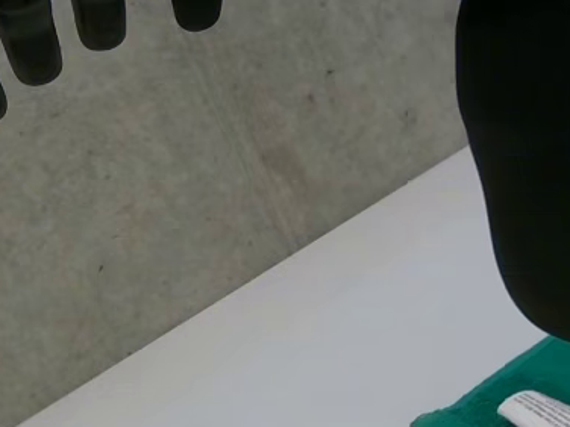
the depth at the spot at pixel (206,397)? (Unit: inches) 18.4 inches
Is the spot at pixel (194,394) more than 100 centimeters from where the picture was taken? No
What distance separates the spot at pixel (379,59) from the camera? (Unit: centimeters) 75.9 centimeters
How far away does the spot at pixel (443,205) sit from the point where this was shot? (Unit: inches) 25.1 inches
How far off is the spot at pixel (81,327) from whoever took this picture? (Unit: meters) 0.609 meters
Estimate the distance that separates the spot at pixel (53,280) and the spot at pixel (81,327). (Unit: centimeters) 5.9 centimeters
